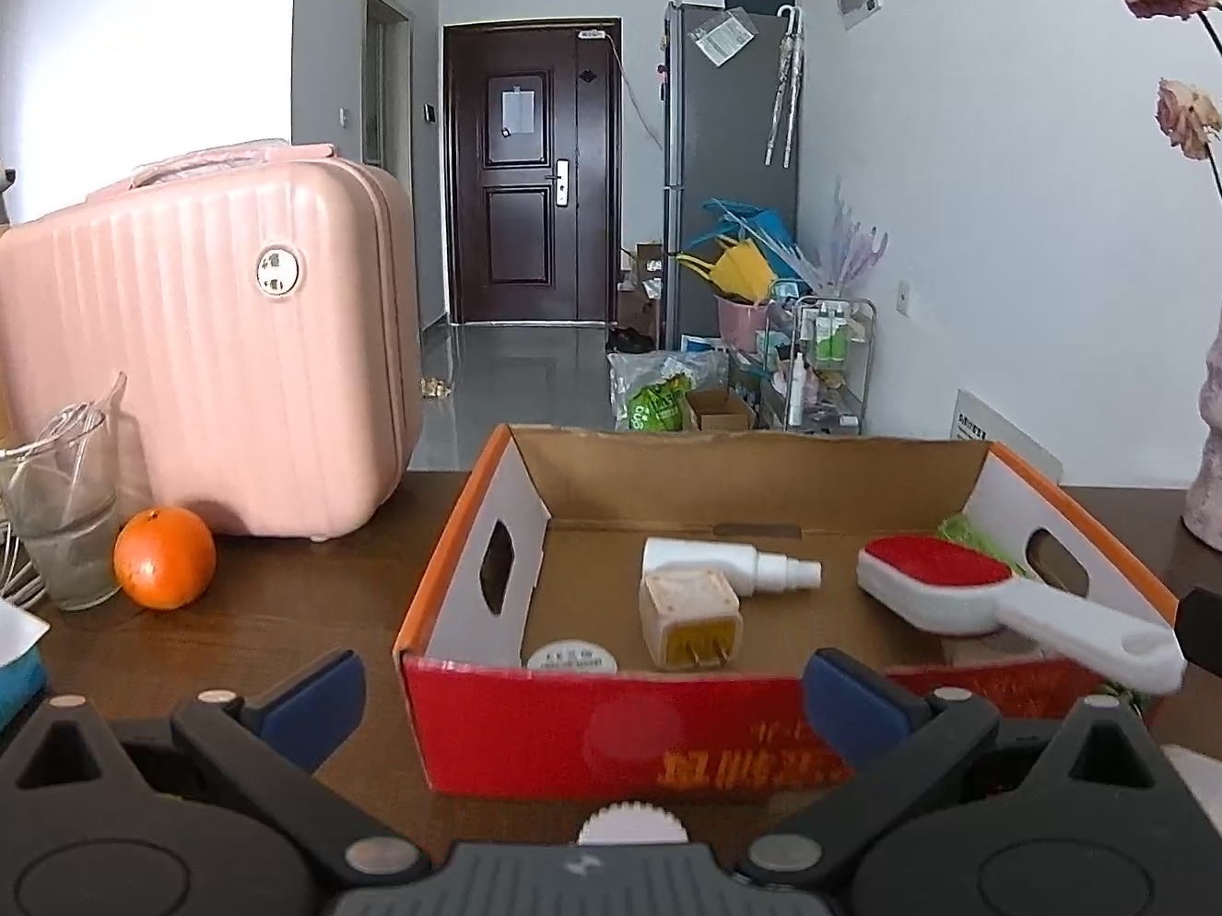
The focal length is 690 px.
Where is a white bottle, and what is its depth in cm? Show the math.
Pixel: (751, 571)
Endpoints: (644, 549), (818, 586)
Size in pixels = √((818 - 644)² + (586 - 549)²) = 178 px
Real size ≈ 9.8 cm
Distance = focal length · real size / size in pixels = 690 · 9.8 / 178 = 38.0 cm
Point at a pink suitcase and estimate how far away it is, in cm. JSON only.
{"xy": [249, 280], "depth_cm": 33.4}
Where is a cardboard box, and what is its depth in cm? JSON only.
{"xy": [535, 559], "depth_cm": 38.8}
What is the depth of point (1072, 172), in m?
0.851
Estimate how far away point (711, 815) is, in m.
0.234
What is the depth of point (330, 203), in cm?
32.4
